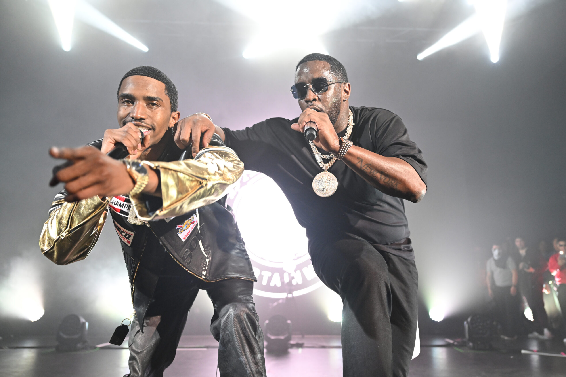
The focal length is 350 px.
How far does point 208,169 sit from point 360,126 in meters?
1.47

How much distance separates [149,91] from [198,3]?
6168 mm

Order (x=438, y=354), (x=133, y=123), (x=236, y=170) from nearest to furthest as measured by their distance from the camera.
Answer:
1. (x=236, y=170)
2. (x=133, y=123)
3. (x=438, y=354)

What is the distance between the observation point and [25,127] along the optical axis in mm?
7121

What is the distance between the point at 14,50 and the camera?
7.08 meters

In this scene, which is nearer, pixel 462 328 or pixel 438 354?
pixel 438 354

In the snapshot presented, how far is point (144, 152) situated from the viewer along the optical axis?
217cm

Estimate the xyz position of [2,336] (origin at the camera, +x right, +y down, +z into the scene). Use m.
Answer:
(-5.52, 2.93, 6.87)

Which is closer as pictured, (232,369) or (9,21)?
(232,369)

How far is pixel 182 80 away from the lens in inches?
291

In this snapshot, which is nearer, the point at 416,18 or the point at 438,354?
the point at 438,354

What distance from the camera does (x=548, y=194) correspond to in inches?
310

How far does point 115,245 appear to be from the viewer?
730 centimetres

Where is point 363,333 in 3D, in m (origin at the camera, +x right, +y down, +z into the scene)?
(0.41, 0.75, 1.79)

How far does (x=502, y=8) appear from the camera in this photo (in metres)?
7.21

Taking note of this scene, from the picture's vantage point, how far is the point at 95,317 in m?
7.17

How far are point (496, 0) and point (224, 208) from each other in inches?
312

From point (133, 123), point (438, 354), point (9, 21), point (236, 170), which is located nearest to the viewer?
point (236, 170)

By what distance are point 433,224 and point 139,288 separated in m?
6.69

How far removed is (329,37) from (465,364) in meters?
6.44

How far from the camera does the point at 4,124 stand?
23.2ft

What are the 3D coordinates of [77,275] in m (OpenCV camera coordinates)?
(-4.24, 1.80, 7.19)

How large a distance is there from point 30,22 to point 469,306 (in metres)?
10.7
